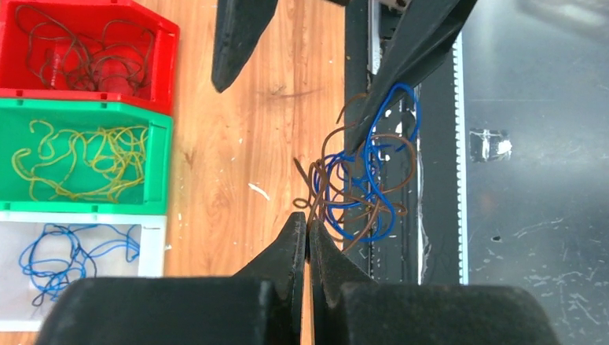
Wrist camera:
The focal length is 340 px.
Give me the direct distance from the spot at pixel 148,269 to the white bin at pixel 154,244.
Answer: Approximately 0.029 m.
Please tell me the depth of the red bin at pixel 166,37 as seen from the camera.
Answer: Approximately 0.426 m.
More than 0.2 m between the camera and the green bin at pixel 158,130?
Answer: yes
Is the camera closer to the spot at pixel 487,302 than to the white bin at pixel 154,244?
Answer: yes
depth from camera for the spot at pixel 305,78
Answer: Roughly 0.468 m.
At what distance from the camera does the spot at pixel 148,269 appear?
Answer: Somewhere near 0.388 m.
Compute the depth of the spot at pixel 99,218 in camera coordinates.
Answer: Roughly 0.356 m.
distance from camera to the spot at pixel 129,33?
Answer: Around 0.436 m.
